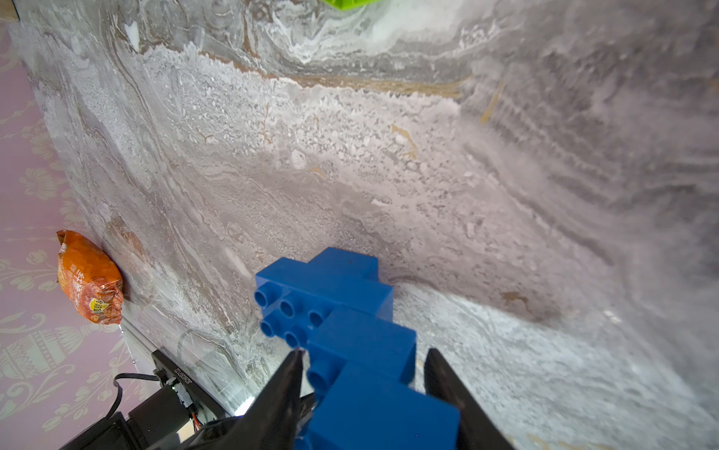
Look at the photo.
Input: From fingertips to the square blue lego brick at (373, 413), what's the distance?
Output: about 31 mm
